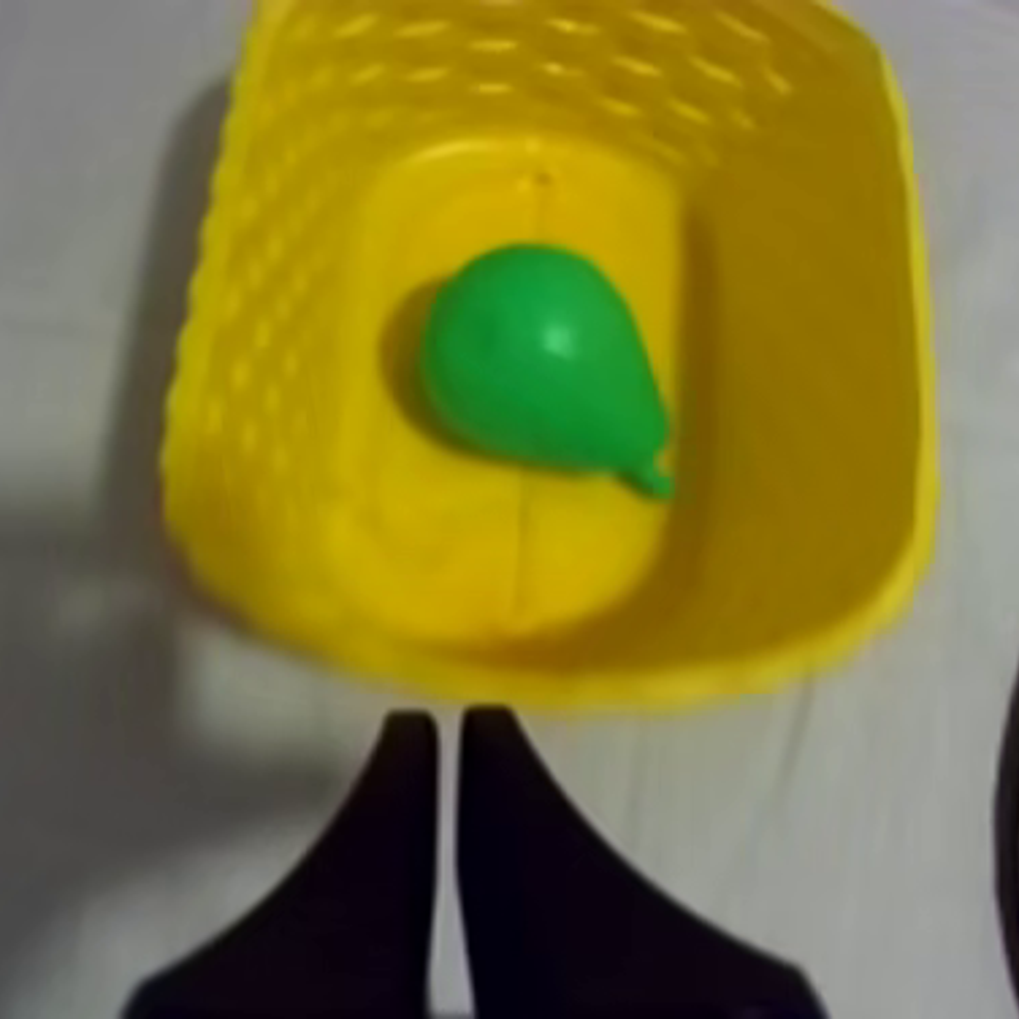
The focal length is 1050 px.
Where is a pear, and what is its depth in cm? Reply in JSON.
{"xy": [535, 367], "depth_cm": 31.5}
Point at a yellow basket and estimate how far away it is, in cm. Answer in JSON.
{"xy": [654, 131], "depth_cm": 36.6}
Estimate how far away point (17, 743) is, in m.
0.33
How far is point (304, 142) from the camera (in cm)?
32.9
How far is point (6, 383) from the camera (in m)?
0.37
